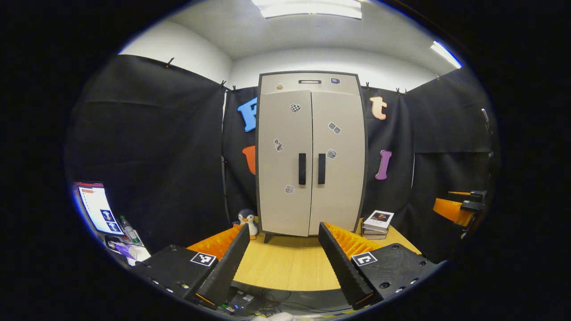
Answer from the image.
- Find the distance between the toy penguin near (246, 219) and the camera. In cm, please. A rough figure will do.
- 79 cm.
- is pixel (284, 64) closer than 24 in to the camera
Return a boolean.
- False
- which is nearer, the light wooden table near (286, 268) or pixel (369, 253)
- Pixel (369, 253).
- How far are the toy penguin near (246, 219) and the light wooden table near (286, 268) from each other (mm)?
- 423 mm.
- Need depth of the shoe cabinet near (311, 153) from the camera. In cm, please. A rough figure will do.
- 56 cm.
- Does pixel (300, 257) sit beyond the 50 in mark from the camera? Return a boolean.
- False
